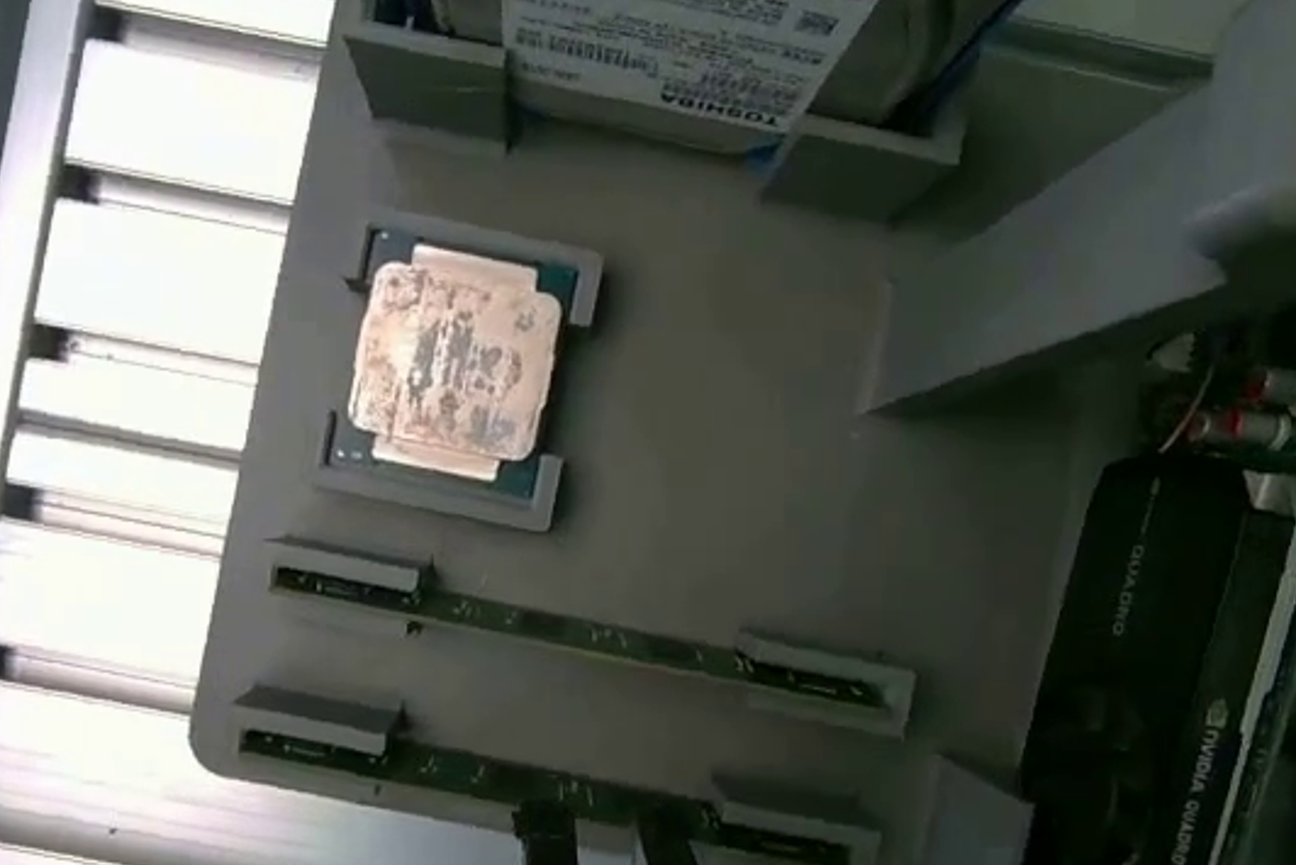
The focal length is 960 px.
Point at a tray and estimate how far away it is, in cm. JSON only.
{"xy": [746, 430], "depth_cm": 22.7}
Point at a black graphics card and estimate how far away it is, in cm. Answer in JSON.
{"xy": [1165, 698], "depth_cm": 16.7}
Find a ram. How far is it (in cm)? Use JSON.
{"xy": [466, 773], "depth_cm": 21.8}
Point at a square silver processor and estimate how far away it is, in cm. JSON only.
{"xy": [456, 369], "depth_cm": 21.3}
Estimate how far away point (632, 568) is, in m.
0.227
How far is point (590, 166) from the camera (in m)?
0.226
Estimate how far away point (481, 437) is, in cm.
21.3
